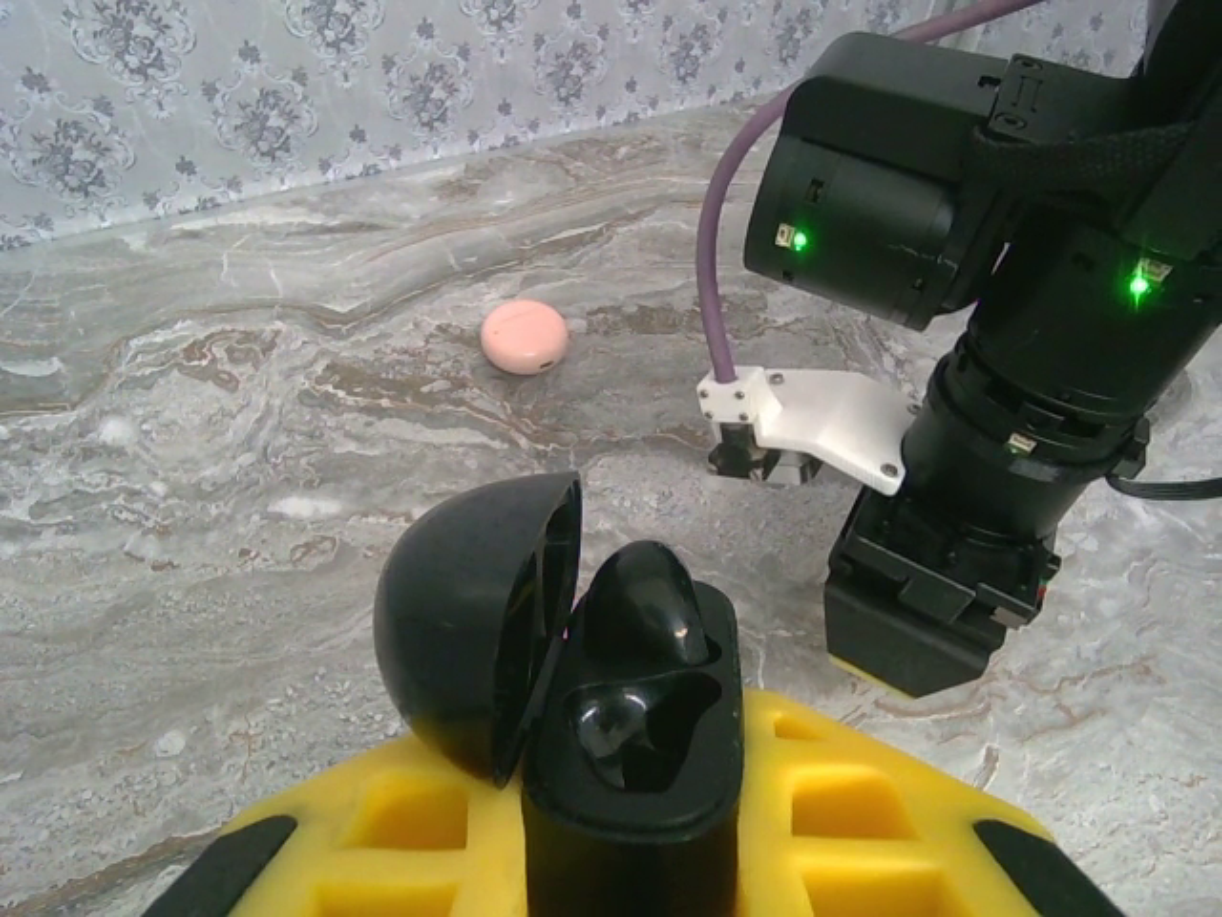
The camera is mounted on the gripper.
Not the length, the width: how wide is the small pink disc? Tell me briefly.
In reality, the small pink disc is 4.8 cm wide.

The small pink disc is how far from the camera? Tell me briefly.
The distance from the camera to the small pink disc is 41.7 cm.

